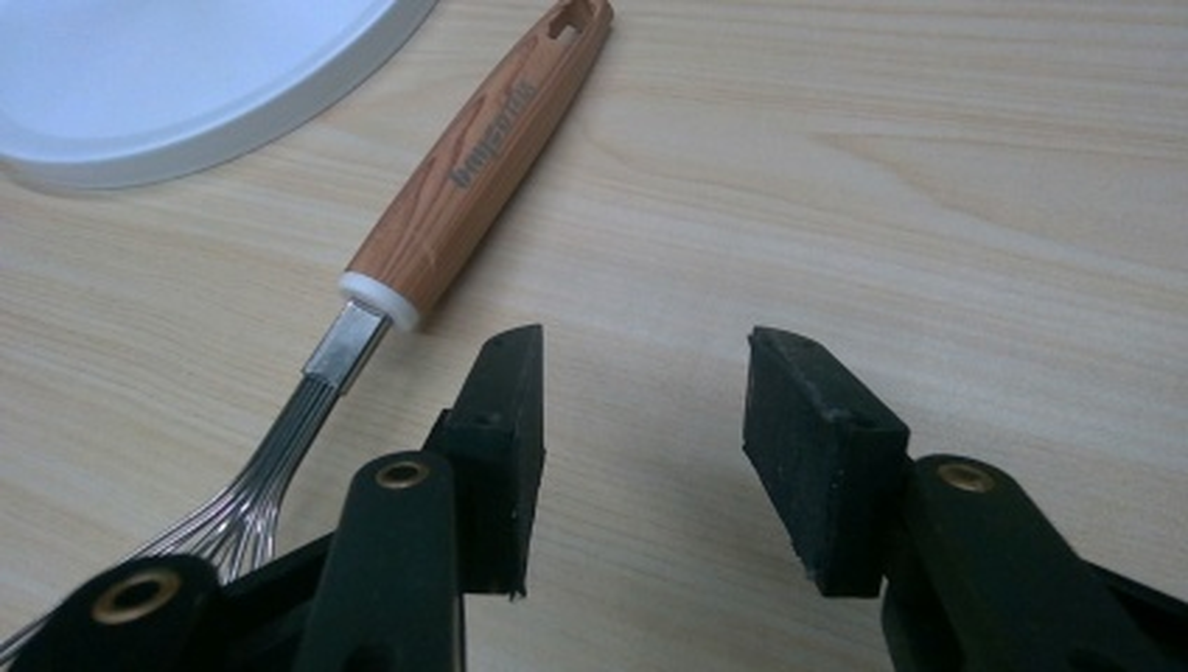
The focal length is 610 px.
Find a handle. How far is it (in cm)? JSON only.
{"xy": [430, 228], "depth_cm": 14.3}
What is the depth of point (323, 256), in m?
0.174
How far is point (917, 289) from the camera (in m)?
0.138
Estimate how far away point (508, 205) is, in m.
0.170
